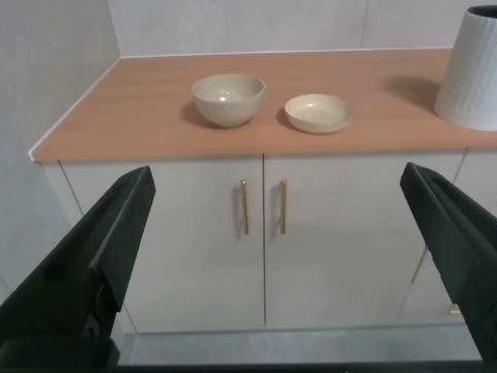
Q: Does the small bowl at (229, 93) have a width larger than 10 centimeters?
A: yes
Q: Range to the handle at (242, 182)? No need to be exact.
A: In this image, the depth of the handle at (242, 182) is roughly 65 centimeters.
